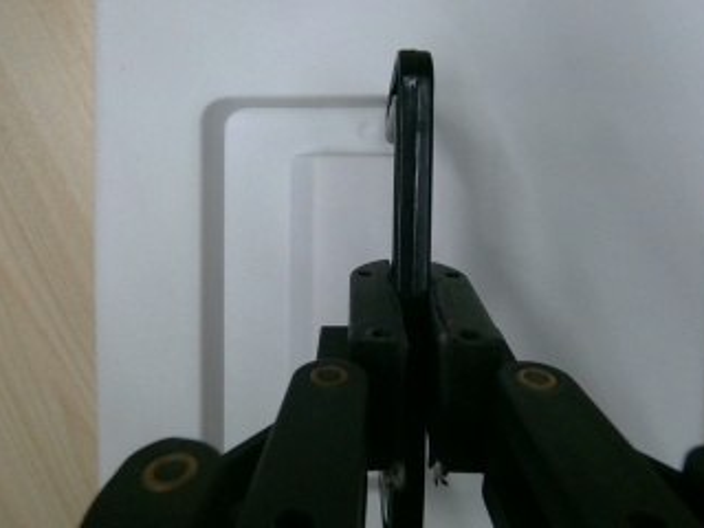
Which one's further back, the point at (405,216) or the point at (520,232)? The point at (520,232)
Please tell me the depth of the point at (700,306) as seen from the camera. Use mm. 155 mm
Along the viewing direction, how far away is the point at (221,419) in mm? 166 mm
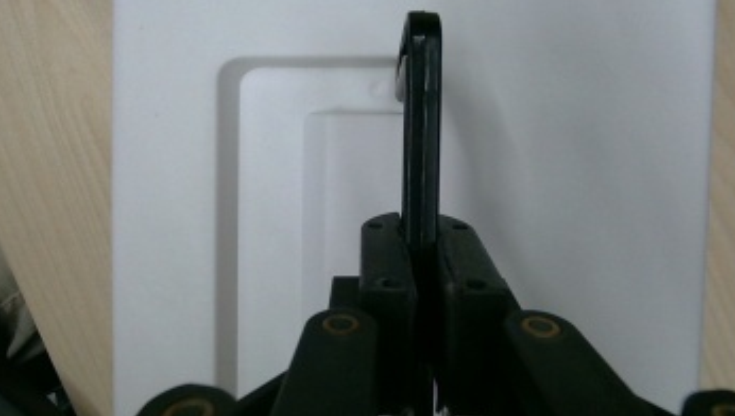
Please tell me the depth of the point at (37,400) as seen from the camera. Use mm. 213 mm
Along the viewing direction, how far away is the point at (105,206) in mm? 229 mm
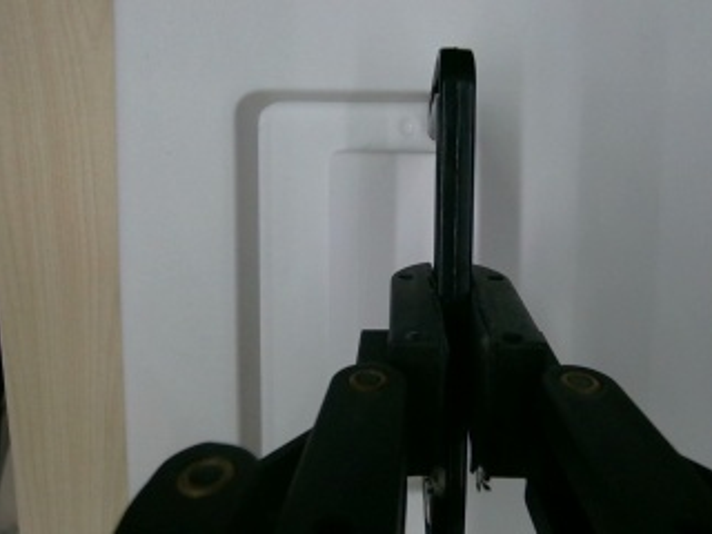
Please tell me the depth of the point at (110,285) as seen from the camera. Use mm. 288 mm
Along the viewing direction, how far away is the point at (334,419) in mm? 64 mm
